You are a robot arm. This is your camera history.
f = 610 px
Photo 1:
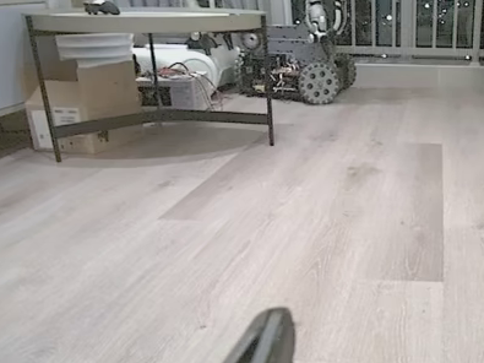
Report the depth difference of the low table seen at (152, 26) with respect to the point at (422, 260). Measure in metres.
The distance from the camera to the low table seen at (152, 26) minus the distance to the point at (422, 260) comes out to 0.78 meters.
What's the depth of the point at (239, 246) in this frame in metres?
Relative to the camera, the point at (239, 246) sits at a depth of 1.40 meters.
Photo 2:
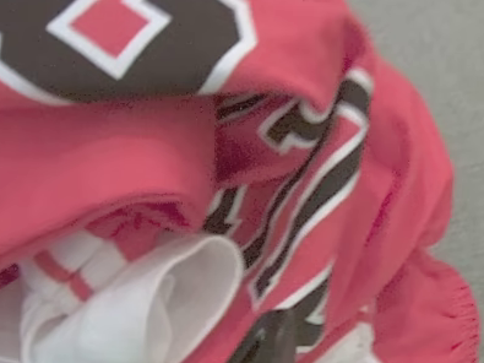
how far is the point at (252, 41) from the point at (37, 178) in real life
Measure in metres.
The vector from the point at (37, 178) to the point at (252, 41) has a length of 0.05 meters.
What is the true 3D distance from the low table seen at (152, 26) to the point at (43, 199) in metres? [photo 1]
The vector from the low table seen at (152, 26) to the point at (43, 199) has a length of 0.61 meters.
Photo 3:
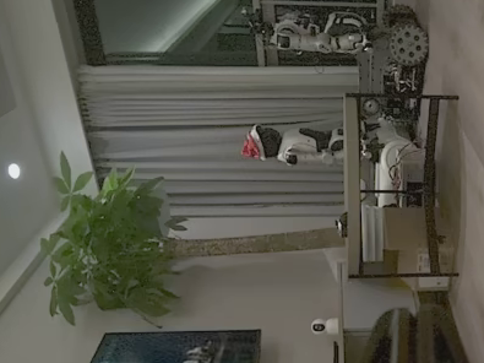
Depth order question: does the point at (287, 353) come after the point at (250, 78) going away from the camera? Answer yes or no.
no
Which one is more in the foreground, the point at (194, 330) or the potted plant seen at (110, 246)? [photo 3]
Of the point at (194, 330) and the potted plant seen at (110, 246), nearest the camera position is the point at (194, 330).
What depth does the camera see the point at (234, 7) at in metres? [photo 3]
The estimated depth of the point at (234, 7) from the camera is 4.02 meters.
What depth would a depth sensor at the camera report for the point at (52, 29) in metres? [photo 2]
The scene depth at the point at (52, 29) is 0.15 meters.
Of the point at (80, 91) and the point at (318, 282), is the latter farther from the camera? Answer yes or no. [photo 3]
no
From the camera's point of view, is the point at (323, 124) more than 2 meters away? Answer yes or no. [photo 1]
yes
